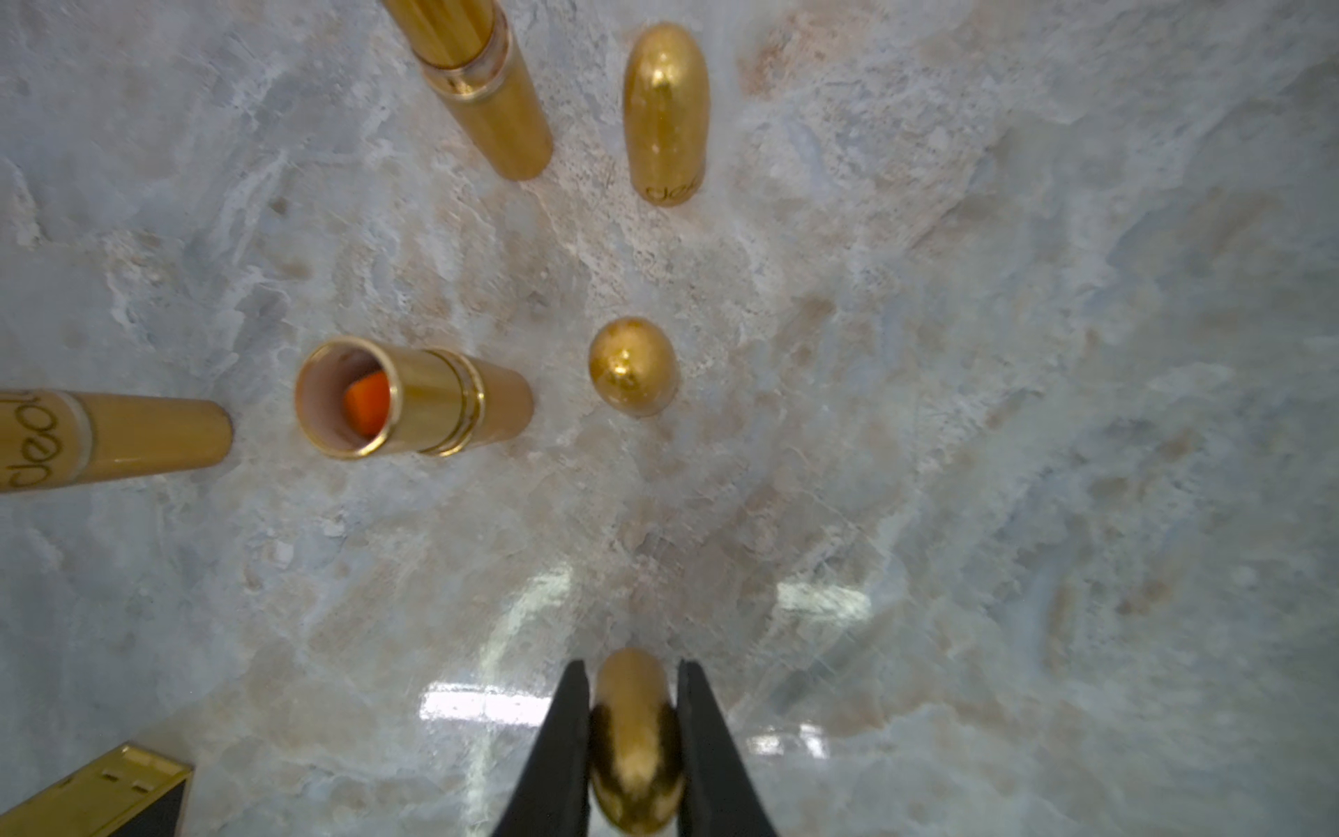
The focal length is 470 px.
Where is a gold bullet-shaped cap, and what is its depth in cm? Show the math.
Position in the image: (667, 88)
Edges: (623, 114), (709, 114)
Span in pixels = 709 − 623 = 86 px
Actual span ≈ 1.7 cm
Depth = focal length × actual span / span in pixels = 470 × 1.7 / 86 = 9.3 cm
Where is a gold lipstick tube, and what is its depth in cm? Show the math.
Position in the image: (462, 39)
Edges: (442, 98), (520, 53)
Span in pixels = √((520 − 442)² + (98 − 53)²) = 90 px
Actual span ≈ 1.7 cm
Depth = focal length × actual span / span in pixels = 470 × 1.7 / 90 = 8.9 cm
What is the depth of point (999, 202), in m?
0.115
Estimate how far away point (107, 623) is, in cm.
13.4
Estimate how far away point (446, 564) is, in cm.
12.6
